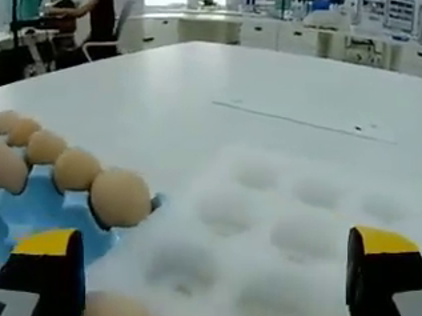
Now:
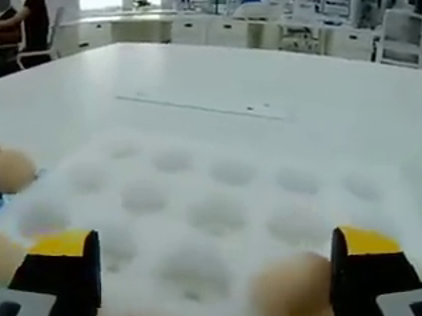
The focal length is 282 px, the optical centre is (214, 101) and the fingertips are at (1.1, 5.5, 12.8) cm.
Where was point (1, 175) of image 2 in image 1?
[106, 199]
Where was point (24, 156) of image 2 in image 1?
[136, 178]
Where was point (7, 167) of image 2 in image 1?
[114, 191]
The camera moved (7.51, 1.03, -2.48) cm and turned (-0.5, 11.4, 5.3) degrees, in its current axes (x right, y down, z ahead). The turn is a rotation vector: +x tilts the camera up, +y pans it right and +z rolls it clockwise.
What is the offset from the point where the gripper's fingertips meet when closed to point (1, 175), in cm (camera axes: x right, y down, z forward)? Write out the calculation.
In image 1: (106, 199)
Lens distortion: too large to triangulate
Estimated depth ≈ 17.4 cm
Right of the camera ≈ -17.2 cm
Down from the camera ≈ 5.9 cm
From the fingertips = (right, down, depth) − fingertips = (-17.2, 5.9, 17.4) − (1.1, 5.5, 12.8) = (-18.3, 0.4, 4.6) cm
Would closing now pinch that exact spot? no
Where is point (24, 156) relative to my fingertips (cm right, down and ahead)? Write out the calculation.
In image 1: (136, 178)
Lens distortion: too large to triangulate
Estimated depth ≈ 19.3 cm
Right of the camera ≈ -15.9 cm
Down from the camera ≈ 4.6 cm
From the fingertips = (right, down, depth) − fingertips = (-15.9, 4.6, 19.3) − (1.1, 5.5, 12.8) = (-17.0, -0.9, 6.5) cm
Would closing now pinch that exact spot? no
